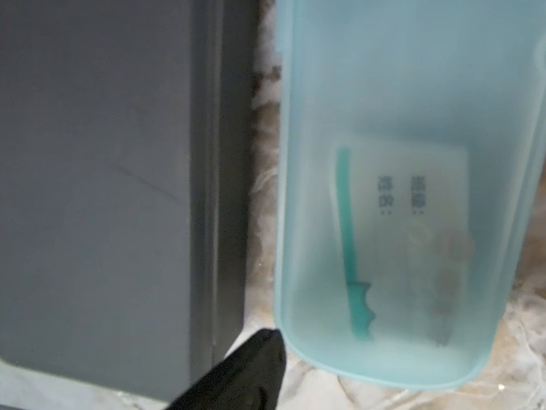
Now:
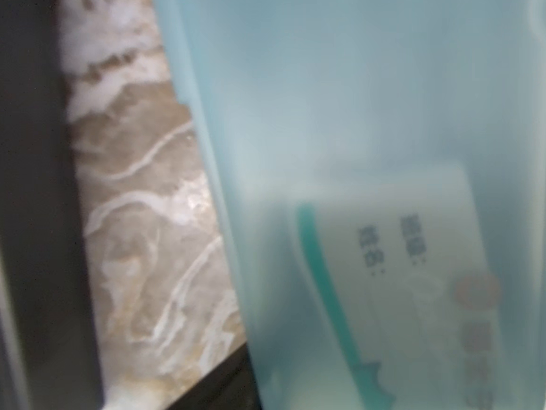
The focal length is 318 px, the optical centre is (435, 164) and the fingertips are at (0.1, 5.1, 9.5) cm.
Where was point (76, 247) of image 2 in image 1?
[244, 201]
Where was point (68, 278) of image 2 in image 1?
[240, 224]
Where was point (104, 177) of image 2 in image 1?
[270, 150]
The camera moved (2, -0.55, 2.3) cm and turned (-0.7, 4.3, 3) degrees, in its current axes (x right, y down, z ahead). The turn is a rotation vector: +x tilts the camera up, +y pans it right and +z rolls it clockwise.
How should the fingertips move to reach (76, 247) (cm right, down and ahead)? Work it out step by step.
In image 1: (244, 201)
Lens distortion: small
With the camera's turn undone = (244, 201) rotated by (0.7, -4.3, -3) degrees = (213, 210)
Parallax in x = 213 - 76 = 137 px
Pixels from centre = 213 - 435 = -222 px
Depth = (focal length × move right - pixels from centre × move ahead) / parallax = (318 × 2 - (-222) × 2.3) / 137 = (636 - (-510.6)) / 137 = 1146.6 / 137 = 8.4 cm
Right of the camera = (x - centre x) × depth / focal length = (76 - 435) × 8.4 / 318 = -9.5 cm
Down from the camera = (y - centre y) × depth / focal length = (247 - 164) × 8.4 / 318 = 2.2 cm
Offset = (right, down, depth) - fingertips = (-9.5, 2.2, 8.4) - (0.1, 5.1, 9.5) = (-9.6, -2.9, -1.1) cm
Between the fingers? no
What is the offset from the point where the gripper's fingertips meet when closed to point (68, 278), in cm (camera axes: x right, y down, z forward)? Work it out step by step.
In image 1: (240, 224)
Lens distortion: small
With the camera's turn undone = (240, 224) rotated by (0.7, -4.3, -3) degrees = (210, 234)
Parallax in x = 210 - 68 = 142 px
Pixels from centre = 210 - 435 = -225 px
Depth = (focal length × move right - pixels from centre × move ahead) / parallax = (318 × 2 - (-225) × 2.3) / 142 = (636 - (-517.5)) / 142 = 1153.5 / 142 = 8.1 cm
Right of the camera ≈ -9.4 cm
Down from the camera ≈ 2.7 cm
Offset = (right, down, depth) - fingertips = (-9.4, 2.7, 8.1) - (0.1, 5.1, 9.5) = (-9.5, -2.4, -1.4) cm
Between the fingers? no
